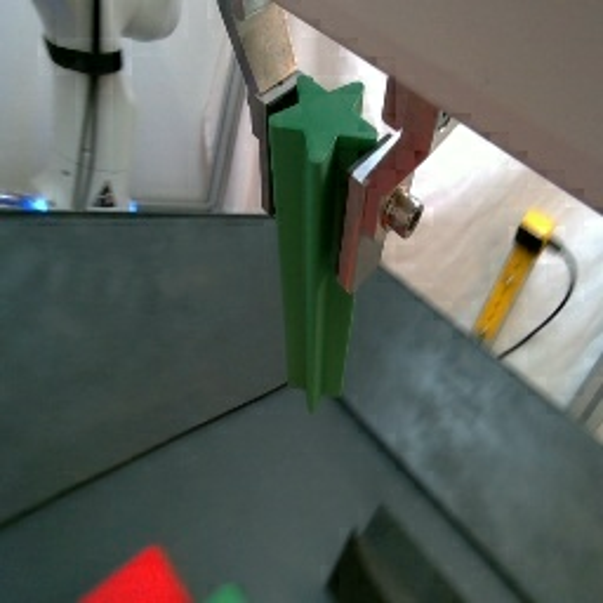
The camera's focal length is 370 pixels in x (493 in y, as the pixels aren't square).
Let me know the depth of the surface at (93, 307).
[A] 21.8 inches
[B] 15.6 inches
B
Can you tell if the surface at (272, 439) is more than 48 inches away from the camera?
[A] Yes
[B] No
B
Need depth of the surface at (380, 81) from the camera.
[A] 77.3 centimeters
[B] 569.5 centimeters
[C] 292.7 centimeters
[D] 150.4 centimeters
A
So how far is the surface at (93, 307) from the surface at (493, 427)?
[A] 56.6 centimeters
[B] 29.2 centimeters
A
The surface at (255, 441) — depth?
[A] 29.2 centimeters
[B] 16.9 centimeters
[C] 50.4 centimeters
C
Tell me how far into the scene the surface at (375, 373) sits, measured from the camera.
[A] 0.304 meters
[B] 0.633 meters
B
